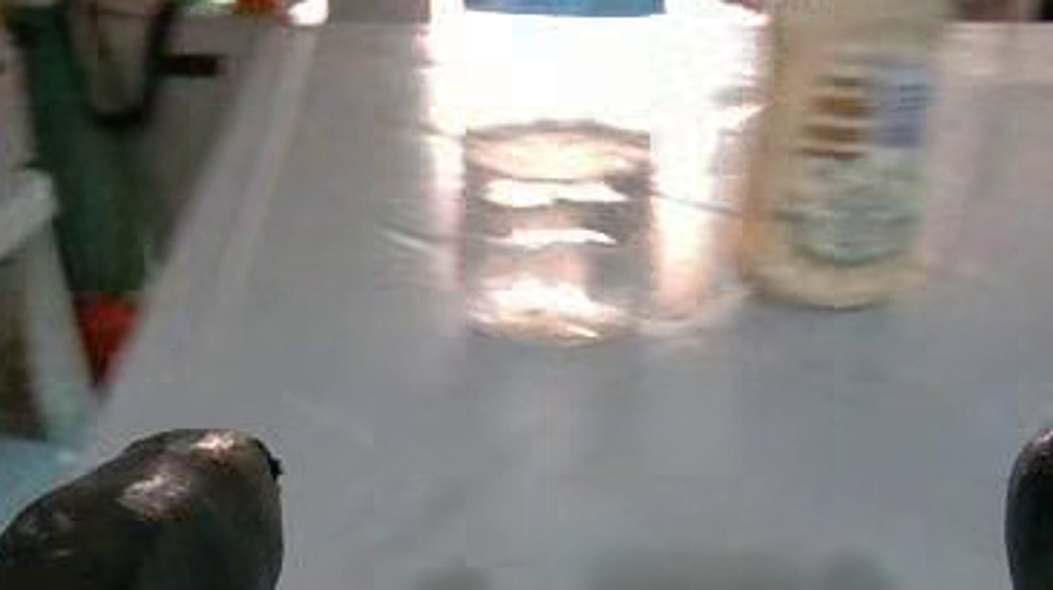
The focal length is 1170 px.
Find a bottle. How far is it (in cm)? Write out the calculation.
Pixel: (861, 18)
Endpoints: (773, 59), (933, 79)
Span in the image = sqrt((933 - 773)**2 + (79 - 59)**2) = 161 px
Real span ~ 4.7 cm
Depth = focal length * real span / span in the image = 1170 * 4.7 / 161 = 34.2 cm
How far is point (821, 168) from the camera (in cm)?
35.3
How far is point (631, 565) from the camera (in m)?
0.27
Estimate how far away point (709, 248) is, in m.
0.44
